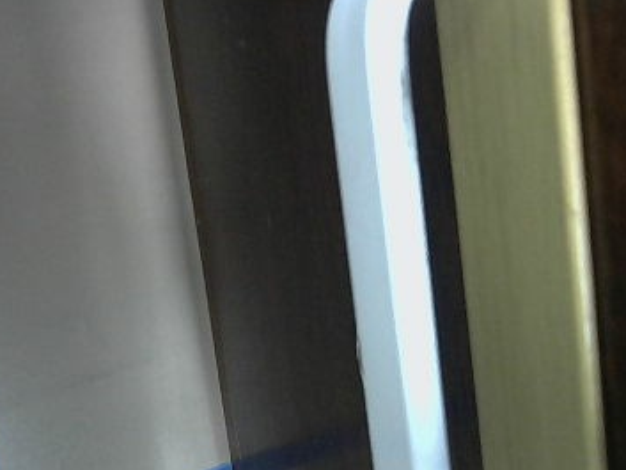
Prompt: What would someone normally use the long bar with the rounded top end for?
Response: Probably gripping and pulling, like a handle.

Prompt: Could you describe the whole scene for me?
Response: This is a tilted close-up of several long bands running from top to bottom. A plain grey surface fills the left, next to a dark brown panel with a white bar that curves at the top in front of it. To the right is a yellowish-green strip with a bright edge, then a dark brown area, and a bit of blue shows at the bottom.

Prompt: Give the depth of the point at column 516, row 263 relative to the camera. Use cm.
Response: about 14.4 centimeters

Prompt: Which one's further back, pixel column 2, row 224 or pixel column 564, row 396?
Response: pixel column 2, row 224

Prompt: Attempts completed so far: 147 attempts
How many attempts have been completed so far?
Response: 147 attempts have been completed so far.

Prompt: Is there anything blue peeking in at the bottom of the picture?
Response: Yes, a bit of blue shows along the bottom edge.

